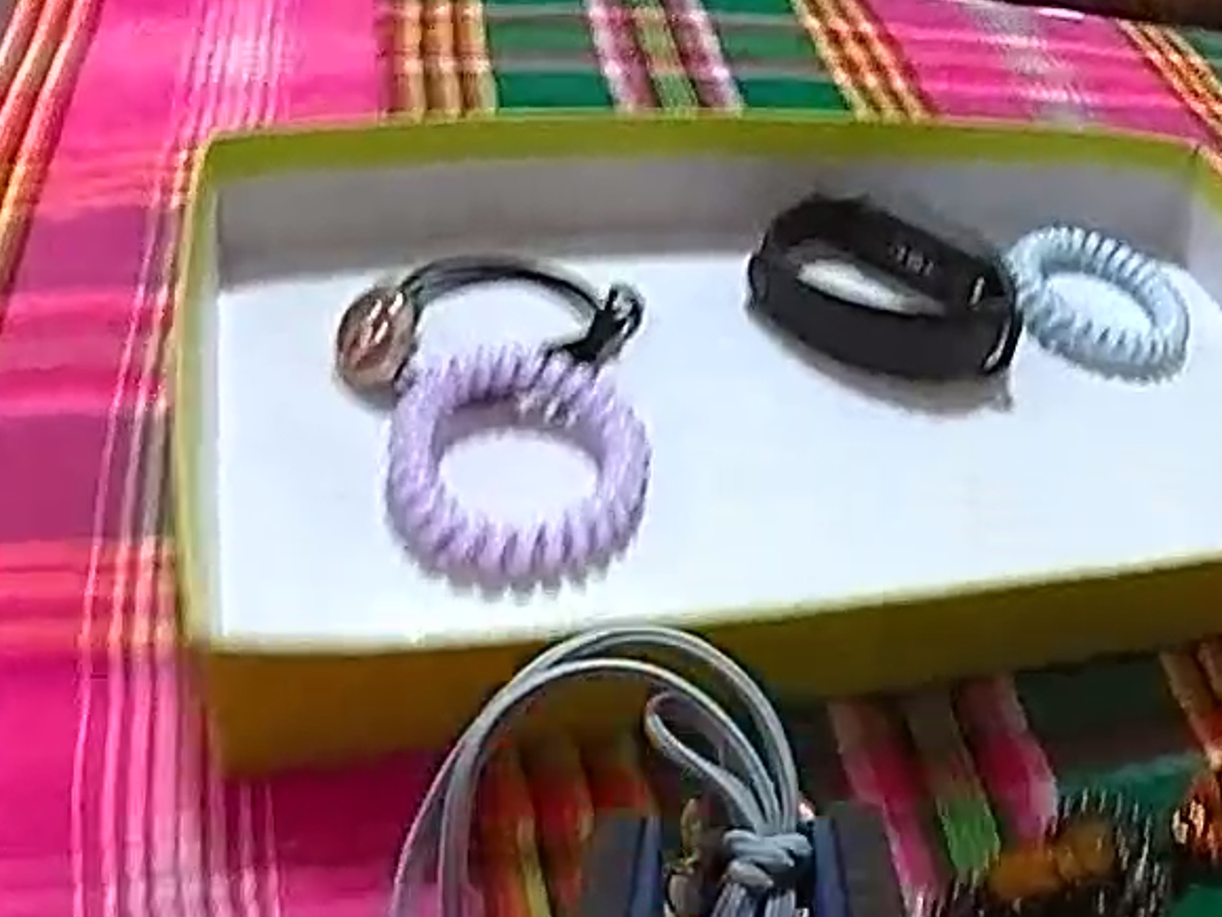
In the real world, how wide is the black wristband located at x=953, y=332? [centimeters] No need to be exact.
~7 centimeters.
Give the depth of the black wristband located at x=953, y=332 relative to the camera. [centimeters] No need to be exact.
~29 centimeters.
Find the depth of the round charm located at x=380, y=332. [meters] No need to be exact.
~0.26 meters.
